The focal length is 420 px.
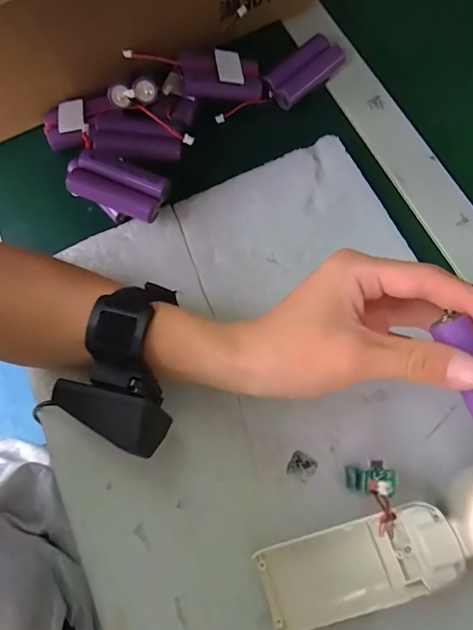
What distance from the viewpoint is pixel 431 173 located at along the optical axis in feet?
1.059

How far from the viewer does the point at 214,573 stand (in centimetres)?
24.7

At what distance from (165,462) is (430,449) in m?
0.164

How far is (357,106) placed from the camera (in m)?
0.348

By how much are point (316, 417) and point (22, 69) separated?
12.79 inches

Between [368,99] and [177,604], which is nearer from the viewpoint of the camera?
[177,604]

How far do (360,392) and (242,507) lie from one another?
0.343ft

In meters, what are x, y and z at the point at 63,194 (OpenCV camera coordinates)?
(-0.166, -0.116, 0.400)

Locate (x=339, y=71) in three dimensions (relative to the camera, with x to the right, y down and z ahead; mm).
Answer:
(89, -210, 359)

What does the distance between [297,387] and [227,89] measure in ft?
0.844

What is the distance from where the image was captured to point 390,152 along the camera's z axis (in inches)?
13.22

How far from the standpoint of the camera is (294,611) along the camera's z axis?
22.9 cm

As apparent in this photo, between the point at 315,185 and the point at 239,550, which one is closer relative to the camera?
the point at 239,550

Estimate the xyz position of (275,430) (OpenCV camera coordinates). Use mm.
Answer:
(25, 75, 271)

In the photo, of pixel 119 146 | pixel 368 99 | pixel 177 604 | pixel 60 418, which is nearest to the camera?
pixel 177 604

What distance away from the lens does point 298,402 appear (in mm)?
275

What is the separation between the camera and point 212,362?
0.719 ft

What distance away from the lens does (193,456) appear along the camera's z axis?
26.8 cm

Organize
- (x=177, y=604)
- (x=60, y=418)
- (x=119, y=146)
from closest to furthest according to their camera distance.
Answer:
(x=177, y=604) → (x=60, y=418) → (x=119, y=146)

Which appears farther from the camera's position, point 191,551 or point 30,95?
point 30,95

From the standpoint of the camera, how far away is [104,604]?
24.1 cm

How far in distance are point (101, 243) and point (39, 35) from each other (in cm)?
14.2

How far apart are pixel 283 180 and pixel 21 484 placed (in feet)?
1.120
